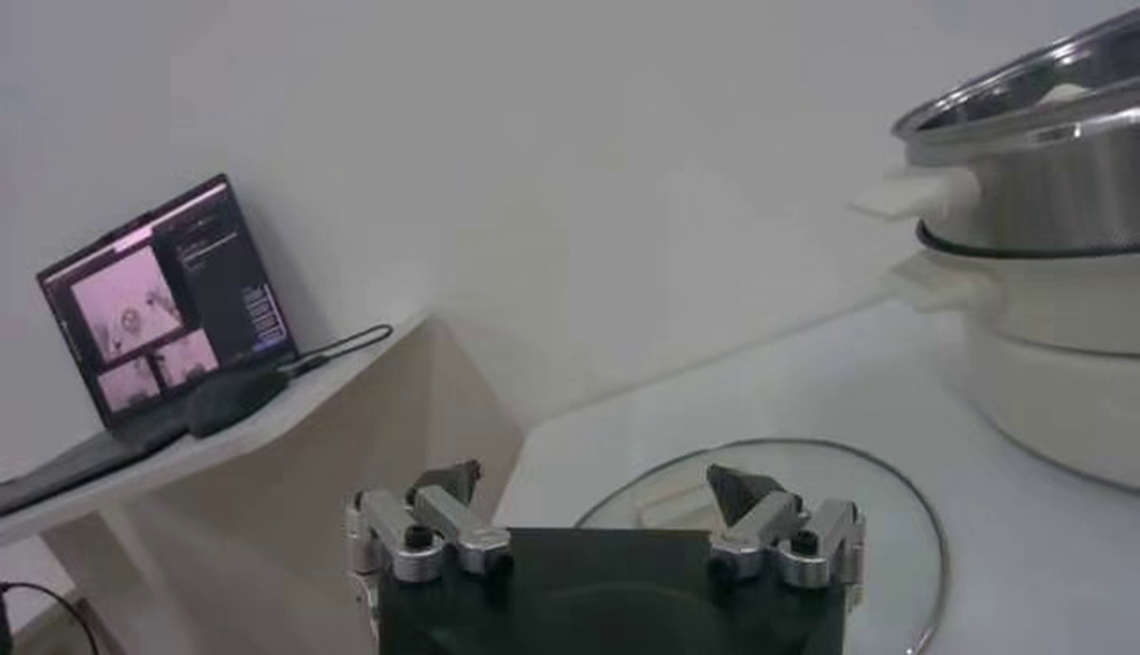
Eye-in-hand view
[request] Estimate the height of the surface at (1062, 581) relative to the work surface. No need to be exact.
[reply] 0.00 m
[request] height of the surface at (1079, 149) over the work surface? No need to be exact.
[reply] 0.20 m
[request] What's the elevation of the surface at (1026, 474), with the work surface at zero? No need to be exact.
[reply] 0.00 m
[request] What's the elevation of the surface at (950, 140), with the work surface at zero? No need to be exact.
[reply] 0.22 m
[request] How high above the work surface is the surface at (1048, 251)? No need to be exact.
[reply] 0.16 m
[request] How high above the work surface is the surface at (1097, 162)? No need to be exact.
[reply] 0.20 m
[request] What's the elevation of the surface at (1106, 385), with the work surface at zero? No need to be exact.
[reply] 0.08 m
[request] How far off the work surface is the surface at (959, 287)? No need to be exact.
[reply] 0.14 m
